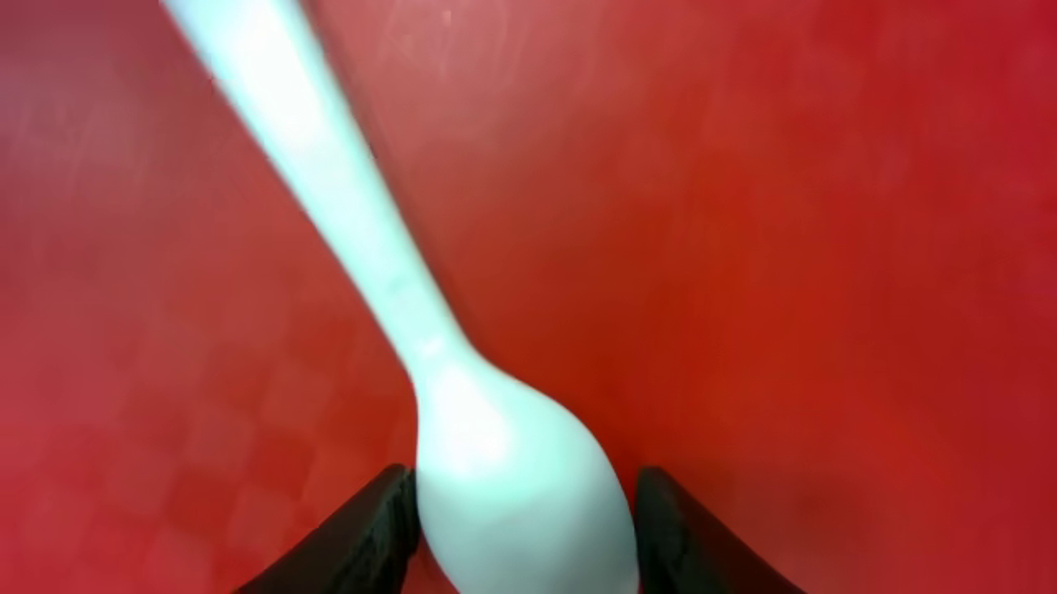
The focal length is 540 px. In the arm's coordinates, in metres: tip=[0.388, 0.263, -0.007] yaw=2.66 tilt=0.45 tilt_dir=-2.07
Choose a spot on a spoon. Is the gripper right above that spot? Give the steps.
Spoon: pixel (496, 462)
Spot straight below the gripper: (521, 492)
Gap right in the image: about -0.005 m
Gap up in the image: about 0.005 m
Image right, in the arm's axes = (cos(yaw), sin(yaw)) = (cos(2.66), sin(2.66)) = (-0.886, 0.463)
Image up, in the arm's axes = (-sin(yaw), cos(yaw)) = (-0.463, -0.886)
Move = gap right * image right + gap up * image up = -0.005 * (-0.886, 0.463) + 0.005 * (-0.463, -0.886) = (0.002, -0.007) m
Goal = tip + move = (0.388, 0.263) + (0.002, -0.007) = (0.390, 0.256) m
Length of the move = sqrt(0.002^2 + (-0.007)^2) = 0.007 m
Lined up (within 0.02 m)? 0.007 < 0.02, so yes
